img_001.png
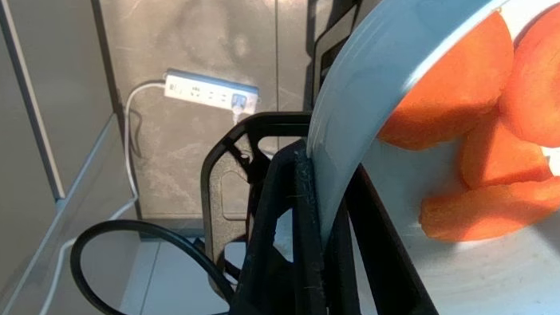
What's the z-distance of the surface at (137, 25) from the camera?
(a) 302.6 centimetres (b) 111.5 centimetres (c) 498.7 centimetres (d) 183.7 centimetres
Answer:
(b)
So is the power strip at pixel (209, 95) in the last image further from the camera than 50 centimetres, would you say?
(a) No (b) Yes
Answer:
(b)
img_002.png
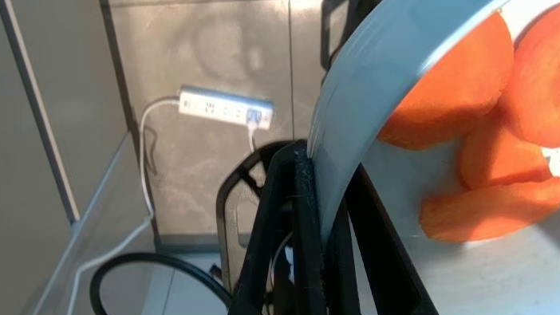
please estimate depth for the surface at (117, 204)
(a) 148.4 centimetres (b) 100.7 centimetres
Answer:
(b)
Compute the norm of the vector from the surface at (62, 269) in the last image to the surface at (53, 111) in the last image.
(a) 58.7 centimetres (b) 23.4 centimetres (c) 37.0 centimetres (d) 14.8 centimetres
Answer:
(b)
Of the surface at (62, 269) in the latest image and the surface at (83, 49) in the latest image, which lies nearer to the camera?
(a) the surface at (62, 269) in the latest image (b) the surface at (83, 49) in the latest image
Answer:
(a)
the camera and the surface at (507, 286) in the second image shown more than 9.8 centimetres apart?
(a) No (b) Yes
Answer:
(b)
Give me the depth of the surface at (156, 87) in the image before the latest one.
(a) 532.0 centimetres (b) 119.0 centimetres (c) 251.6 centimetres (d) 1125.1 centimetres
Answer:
(b)
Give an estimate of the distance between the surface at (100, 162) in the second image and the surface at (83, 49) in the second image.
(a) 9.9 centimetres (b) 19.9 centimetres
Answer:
(b)
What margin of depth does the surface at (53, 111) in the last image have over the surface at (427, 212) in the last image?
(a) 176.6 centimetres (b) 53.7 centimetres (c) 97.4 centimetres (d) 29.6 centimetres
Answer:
(b)
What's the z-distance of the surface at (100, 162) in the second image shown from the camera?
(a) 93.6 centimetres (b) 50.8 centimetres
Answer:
(a)
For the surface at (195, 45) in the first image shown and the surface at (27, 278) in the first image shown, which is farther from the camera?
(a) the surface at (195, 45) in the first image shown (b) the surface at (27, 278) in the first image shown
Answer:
(a)
